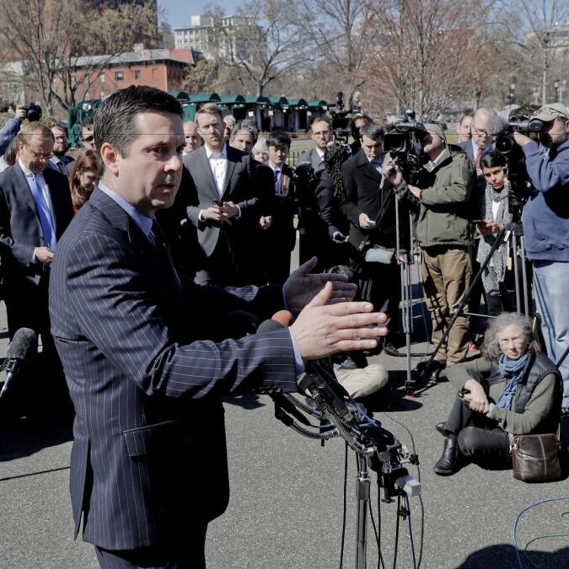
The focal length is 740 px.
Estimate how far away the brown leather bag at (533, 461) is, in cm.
442.6
